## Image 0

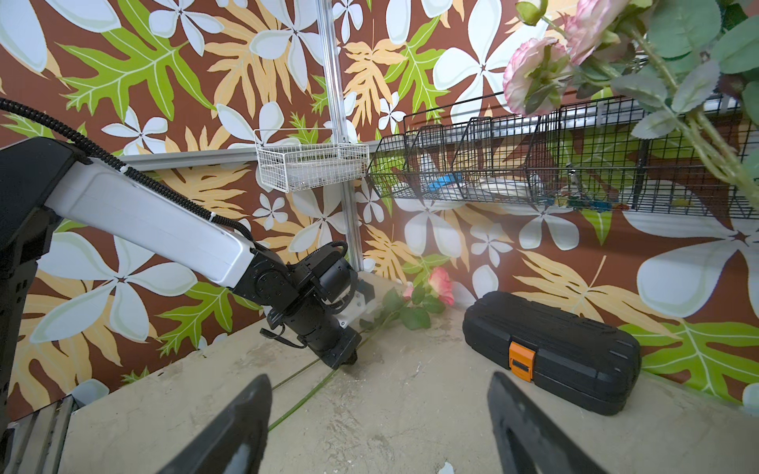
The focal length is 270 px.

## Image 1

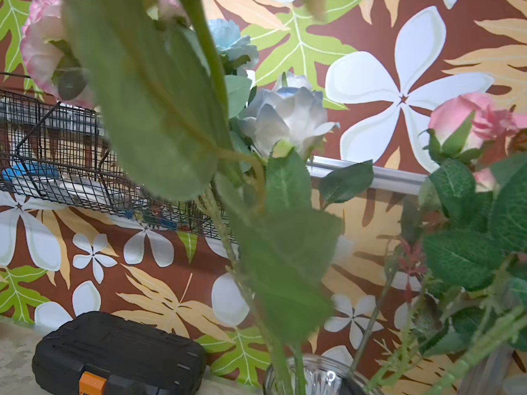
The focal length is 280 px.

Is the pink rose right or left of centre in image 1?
right
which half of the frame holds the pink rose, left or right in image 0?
right
